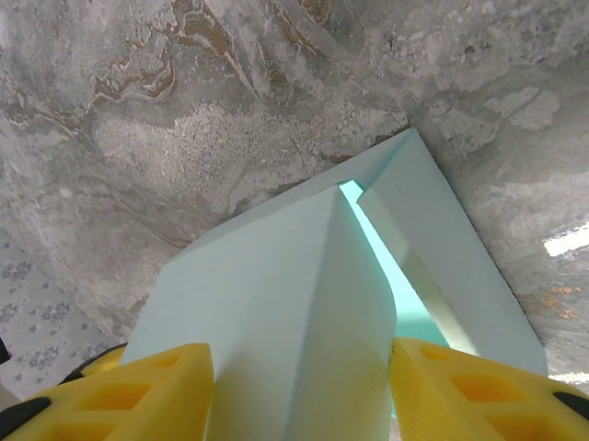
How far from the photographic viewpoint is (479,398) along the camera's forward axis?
0.073 m

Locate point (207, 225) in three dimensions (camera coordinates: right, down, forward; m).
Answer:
(-0.057, 0.003, 0.232)

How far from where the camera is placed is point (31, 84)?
0.265 metres

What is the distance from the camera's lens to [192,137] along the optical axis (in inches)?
7.44

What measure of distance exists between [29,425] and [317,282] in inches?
2.28

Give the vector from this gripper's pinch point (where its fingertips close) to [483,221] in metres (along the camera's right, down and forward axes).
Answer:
(0.063, -0.035, 0.029)

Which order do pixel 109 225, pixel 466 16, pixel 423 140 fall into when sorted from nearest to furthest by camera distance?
pixel 466 16 → pixel 423 140 → pixel 109 225

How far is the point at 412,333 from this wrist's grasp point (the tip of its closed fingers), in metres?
0.093

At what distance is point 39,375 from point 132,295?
1.333 ft

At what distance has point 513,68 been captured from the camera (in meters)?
0.094

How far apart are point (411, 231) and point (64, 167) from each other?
332 millimetres

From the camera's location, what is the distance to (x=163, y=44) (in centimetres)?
16.3

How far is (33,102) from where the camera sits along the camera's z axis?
0.924ft

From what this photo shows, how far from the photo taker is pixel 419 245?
0.100m

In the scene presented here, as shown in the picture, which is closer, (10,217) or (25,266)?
(10,217)

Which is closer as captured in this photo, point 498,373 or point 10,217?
point 498,373

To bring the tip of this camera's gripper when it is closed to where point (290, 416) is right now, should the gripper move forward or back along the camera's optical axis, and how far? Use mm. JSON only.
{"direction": "back", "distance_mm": 23}

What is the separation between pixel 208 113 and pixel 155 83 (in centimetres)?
3.7

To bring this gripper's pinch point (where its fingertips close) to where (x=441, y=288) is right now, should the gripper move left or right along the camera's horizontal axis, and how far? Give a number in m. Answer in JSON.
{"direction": "right", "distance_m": 0.040}

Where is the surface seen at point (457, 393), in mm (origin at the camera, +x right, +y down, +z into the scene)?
(29, 31, 63)

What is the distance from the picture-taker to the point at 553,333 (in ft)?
0.429

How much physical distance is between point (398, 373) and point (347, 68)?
0.094 meters

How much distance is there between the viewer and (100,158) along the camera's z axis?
10.55 inches

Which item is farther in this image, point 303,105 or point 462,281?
point 303,105

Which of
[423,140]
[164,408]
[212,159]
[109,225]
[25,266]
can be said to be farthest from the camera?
[25,266]

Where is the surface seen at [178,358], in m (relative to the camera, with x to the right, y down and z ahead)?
(-0.027, 0.031, 0.081)

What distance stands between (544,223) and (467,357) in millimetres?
60
